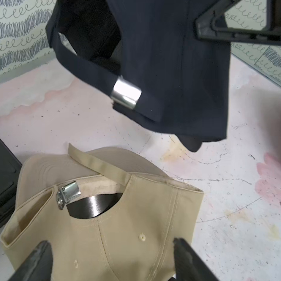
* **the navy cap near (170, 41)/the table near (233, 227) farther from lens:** The table.
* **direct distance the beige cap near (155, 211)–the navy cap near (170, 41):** 179 millimeters.
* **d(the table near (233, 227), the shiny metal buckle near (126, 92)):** 293 millimeters.
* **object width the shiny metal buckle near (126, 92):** 22 millimeters.
